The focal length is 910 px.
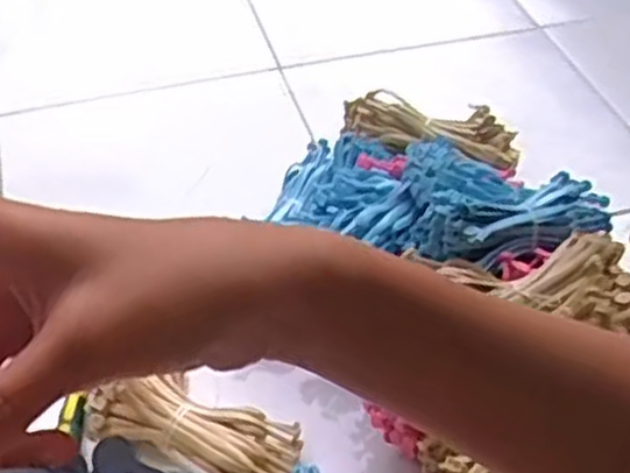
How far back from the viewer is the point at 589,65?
132.5 cm

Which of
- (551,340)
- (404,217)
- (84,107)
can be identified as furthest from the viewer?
(84,107)

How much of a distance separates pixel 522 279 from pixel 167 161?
0.576 meters

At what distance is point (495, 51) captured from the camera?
1278 mm

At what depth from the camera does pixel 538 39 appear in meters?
1.289

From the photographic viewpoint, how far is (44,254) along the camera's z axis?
23.3 centimetres

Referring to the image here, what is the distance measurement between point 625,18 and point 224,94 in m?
0.590

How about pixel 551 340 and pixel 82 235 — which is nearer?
pixel 82 235

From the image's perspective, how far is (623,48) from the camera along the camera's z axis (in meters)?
1.374

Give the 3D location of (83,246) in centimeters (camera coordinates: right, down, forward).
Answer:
(-6.1, 0.3, 23.6)

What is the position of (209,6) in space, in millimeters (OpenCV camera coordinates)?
(-172, -370, 1473)

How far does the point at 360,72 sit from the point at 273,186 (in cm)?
20.8

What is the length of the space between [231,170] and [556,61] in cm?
48.2

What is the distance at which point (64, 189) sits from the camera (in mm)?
1186

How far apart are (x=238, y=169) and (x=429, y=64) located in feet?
1.017

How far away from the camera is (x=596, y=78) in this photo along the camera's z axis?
1.341 meters

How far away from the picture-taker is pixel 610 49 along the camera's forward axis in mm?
1355

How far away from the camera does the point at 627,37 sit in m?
1.357

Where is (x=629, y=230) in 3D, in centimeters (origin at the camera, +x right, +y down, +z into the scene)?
(34.2, -0.6, 102.0)

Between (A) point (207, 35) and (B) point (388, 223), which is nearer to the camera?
(B) point (388, 223)

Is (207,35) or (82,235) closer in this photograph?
(82,235)

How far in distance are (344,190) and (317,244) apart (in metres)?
0.663

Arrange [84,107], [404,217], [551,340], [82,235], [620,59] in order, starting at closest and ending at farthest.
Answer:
[82,235]
[551,340]
[404,217]
[84,107]
[620,59]
